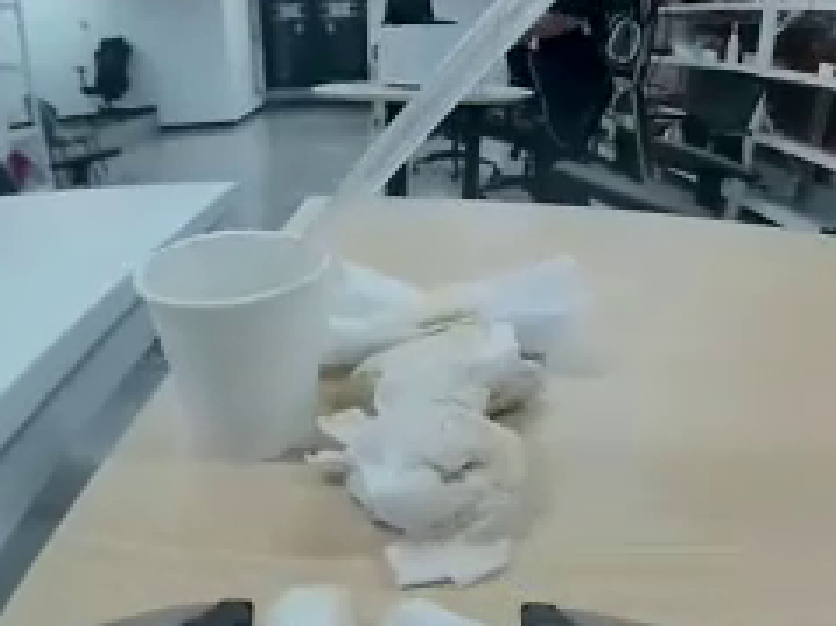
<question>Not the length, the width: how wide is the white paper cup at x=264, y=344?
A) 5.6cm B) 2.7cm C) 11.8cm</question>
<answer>A</answer>
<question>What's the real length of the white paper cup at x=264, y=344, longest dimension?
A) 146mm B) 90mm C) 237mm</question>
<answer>B</answer>
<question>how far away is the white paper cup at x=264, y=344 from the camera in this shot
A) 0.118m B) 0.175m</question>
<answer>B</answer>
